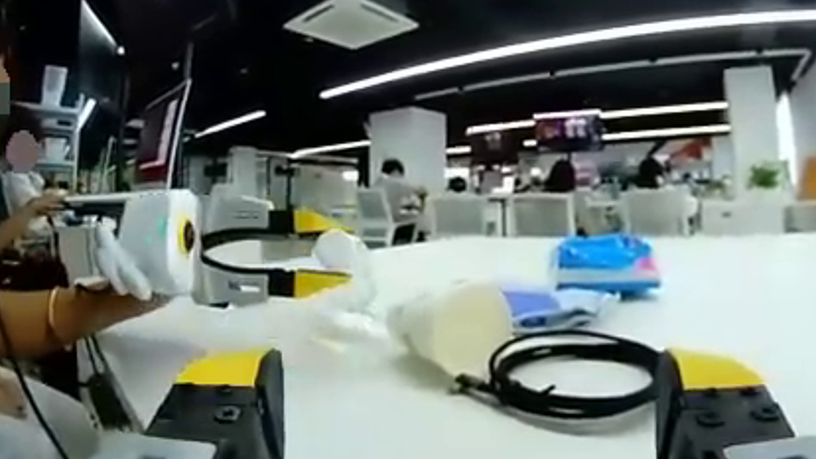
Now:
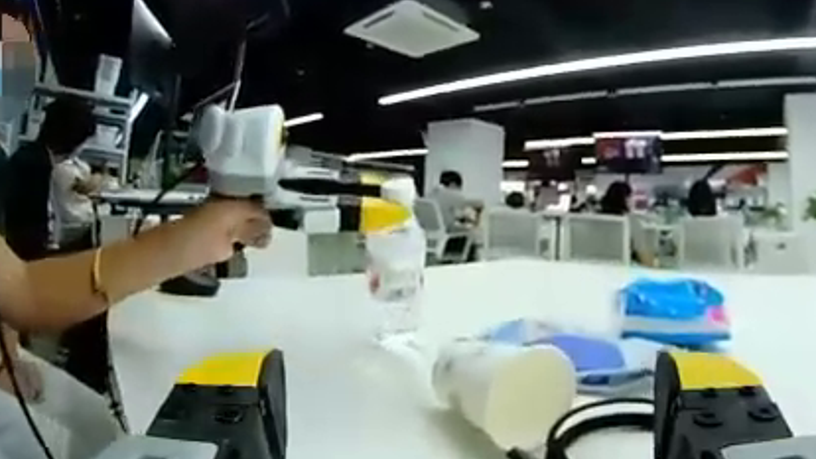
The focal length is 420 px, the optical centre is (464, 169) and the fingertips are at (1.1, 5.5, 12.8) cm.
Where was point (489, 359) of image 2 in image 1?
[431, 298]
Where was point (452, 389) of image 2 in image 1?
[403, 330]
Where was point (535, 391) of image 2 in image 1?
[473, 322]
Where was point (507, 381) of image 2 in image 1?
[448, 315]
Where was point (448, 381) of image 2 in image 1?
[399, 323]
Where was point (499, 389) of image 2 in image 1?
[442, 322]
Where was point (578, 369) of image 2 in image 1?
[516, 311]
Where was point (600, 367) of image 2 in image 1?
[537, 310]
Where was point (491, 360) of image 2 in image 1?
[433, 299]
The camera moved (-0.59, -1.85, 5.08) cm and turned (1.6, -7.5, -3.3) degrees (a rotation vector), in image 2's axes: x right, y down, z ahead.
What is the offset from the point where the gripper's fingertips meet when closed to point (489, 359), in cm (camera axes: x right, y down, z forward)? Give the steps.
Same point in image 1: (431, 298)
Lens distortion: too large to triangulate
Depth ≈ 24.2 cm
Right of the camera ≈ 1.6 cm
Down from the camera ≈ 11.9 cm
From the fingertips = (right, down, depth) − fingertips = (1.6, 11.9, 24.2) − (1.1, 5.5, 12.8) = (0.5, 6.4, 11.4) cm
Would the fingertips close on that exact spot? no
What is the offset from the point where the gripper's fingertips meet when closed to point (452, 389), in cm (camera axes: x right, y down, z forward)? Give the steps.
Same point in image 1: (403, 330)
Lens distortion: too large to triangulate
Depth ≈ 25.8 cm
Right of the camera ≈ -0.8 cm
Down from the camera ≈ 15.0 cm
From the fingertips = (right, down, depth) − fingertips = (-0.8, 15.0, 25.8) − (1.1, 5.5, 12.8) = (-1.9, 9.5, 13.0) cm
Would the fingertips close on that exact spot? no
